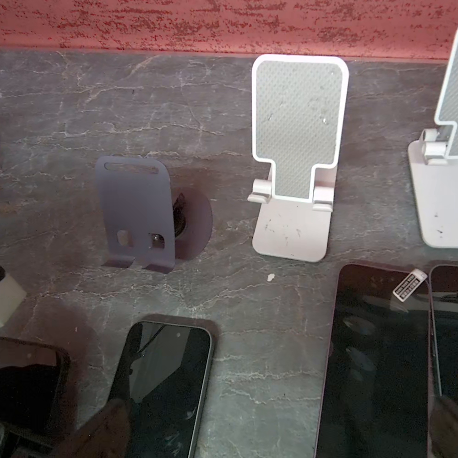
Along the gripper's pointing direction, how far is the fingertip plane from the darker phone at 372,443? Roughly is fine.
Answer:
Around 7 cm.
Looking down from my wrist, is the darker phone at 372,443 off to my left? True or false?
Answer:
False.
